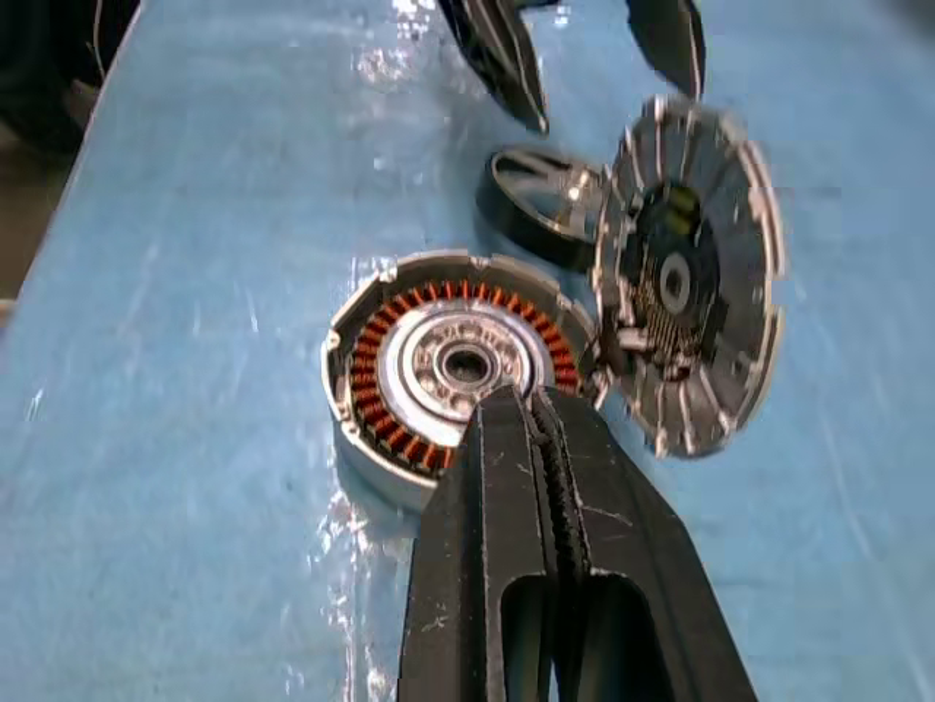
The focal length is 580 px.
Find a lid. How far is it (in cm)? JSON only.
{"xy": [690, 230], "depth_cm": 14.3}
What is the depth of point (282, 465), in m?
0.200
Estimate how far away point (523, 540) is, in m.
0.063
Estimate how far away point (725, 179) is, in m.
0.124
